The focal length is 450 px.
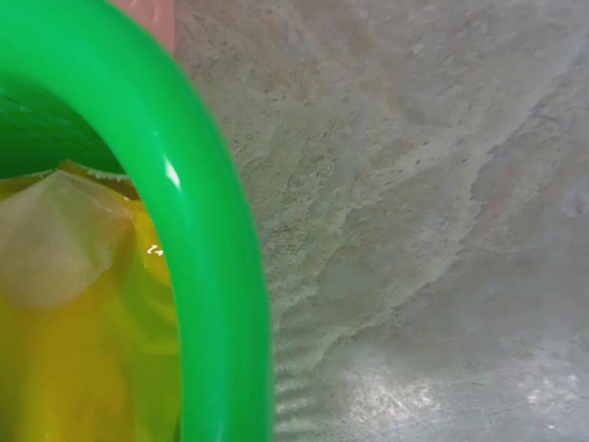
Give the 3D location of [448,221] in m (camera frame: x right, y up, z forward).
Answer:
(0.046, 0.000, 0.149)

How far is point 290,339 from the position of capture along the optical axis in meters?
0.163

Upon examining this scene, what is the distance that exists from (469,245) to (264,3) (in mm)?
99

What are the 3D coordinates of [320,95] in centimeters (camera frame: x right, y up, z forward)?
(0.7, 3.9, 15.2)

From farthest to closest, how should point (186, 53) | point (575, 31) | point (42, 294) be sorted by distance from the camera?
1. point (186, 53)
2. point (575, 31)
3. point (42, 294)

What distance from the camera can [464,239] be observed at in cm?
14.9

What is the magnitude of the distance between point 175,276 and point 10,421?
2.39 inches

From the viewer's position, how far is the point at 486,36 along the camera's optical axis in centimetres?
14.2

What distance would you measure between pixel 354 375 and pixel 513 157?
0.081 meters

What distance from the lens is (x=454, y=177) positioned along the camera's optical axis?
14.7cm

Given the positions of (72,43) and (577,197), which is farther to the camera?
(577,197)

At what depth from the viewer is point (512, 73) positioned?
0.142 meters

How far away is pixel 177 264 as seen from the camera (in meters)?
0.063

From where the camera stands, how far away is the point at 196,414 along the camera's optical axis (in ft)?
0.214

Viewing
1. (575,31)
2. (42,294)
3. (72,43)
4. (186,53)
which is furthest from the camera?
(186,53)

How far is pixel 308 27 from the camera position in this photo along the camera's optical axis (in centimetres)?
15.1

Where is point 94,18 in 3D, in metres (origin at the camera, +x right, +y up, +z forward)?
(-0.029, 0.027, 0.060)

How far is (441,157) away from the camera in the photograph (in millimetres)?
148

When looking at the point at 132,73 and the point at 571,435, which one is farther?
the point at 571,435

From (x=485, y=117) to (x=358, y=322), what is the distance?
0.072 m

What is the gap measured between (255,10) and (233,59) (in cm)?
1.7

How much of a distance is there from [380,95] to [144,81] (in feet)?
0.334
